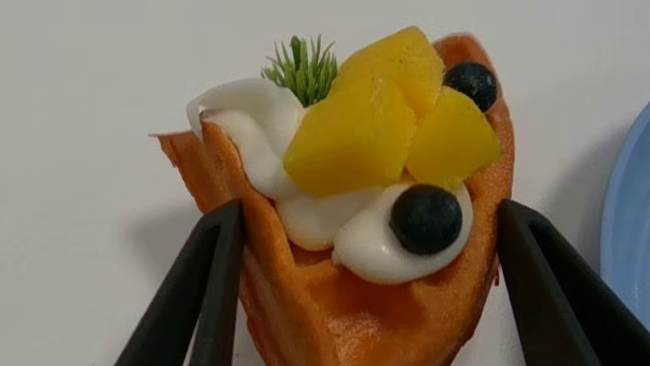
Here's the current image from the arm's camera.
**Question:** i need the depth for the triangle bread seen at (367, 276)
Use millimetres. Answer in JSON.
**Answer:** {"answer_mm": 114}

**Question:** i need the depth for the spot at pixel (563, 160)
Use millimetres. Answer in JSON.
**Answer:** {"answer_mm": 188}

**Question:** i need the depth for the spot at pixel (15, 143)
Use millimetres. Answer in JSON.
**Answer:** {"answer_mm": 201}

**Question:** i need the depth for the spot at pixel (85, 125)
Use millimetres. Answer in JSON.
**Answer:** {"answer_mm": 203}

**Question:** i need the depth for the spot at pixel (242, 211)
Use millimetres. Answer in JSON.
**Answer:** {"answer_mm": 129}

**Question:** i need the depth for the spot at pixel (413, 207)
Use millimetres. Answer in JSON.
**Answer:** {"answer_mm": 110}

